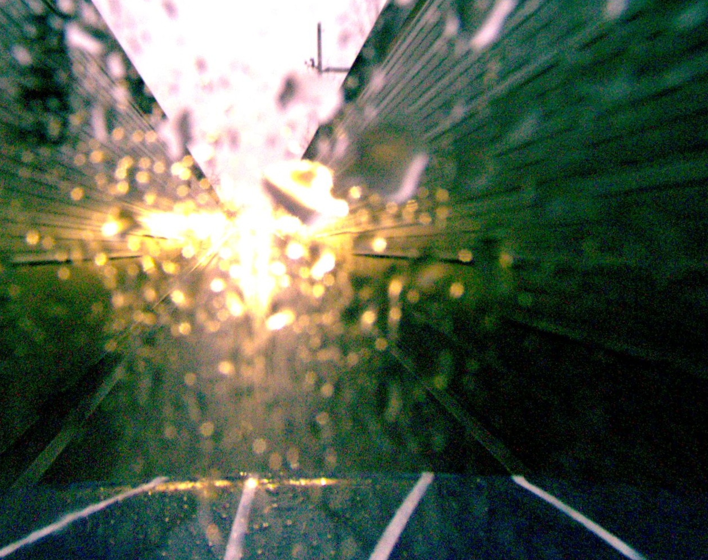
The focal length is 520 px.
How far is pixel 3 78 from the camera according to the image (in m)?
4.68

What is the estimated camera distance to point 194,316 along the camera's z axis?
8.16 meters

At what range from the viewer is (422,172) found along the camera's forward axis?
22.7 ft

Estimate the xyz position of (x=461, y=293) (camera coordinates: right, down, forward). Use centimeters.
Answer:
(115, 13, 601)

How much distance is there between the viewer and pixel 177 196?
1674cm

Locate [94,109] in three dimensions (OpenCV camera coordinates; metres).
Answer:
(-4.24, -2.77, 7.72)

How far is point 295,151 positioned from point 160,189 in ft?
106

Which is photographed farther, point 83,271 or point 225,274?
point 225,274

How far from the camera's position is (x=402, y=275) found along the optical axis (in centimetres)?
815

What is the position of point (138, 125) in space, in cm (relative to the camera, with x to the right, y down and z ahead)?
(-481, -346, 1078)

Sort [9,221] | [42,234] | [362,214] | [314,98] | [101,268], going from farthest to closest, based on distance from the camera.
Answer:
[314,98] > [362,214] > [101,268] > [42,234] > [9,221]

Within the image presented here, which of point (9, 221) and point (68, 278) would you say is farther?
point (68, 278)

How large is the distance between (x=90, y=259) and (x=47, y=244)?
69.1 inches

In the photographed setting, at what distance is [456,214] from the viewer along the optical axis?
5.95 meters

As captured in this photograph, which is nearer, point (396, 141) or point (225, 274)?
point (396, 141)

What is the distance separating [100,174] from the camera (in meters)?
8.12

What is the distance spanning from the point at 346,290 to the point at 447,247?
4.21 metres

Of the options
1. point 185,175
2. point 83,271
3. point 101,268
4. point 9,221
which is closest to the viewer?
point 9,221

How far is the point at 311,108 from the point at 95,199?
18.6m

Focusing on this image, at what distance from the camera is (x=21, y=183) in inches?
202

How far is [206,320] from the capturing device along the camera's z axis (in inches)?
307

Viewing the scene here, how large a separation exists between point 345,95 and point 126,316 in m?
8.38

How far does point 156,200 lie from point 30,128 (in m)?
8.38
